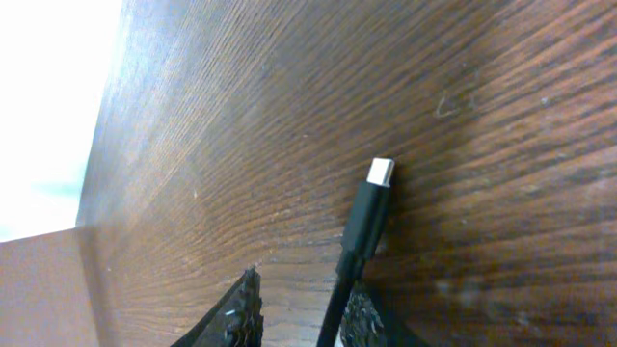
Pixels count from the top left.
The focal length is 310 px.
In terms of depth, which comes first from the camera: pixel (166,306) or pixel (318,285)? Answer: Pixel (318,285).
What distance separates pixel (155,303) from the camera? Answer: Approximately 0.28 m.
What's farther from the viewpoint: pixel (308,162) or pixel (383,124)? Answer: Pixel (308,162).
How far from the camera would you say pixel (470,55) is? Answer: Approximately 0.07 m.
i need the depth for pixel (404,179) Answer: Approximately 0.08 m.
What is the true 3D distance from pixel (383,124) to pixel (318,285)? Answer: Approximately 0.06 m.
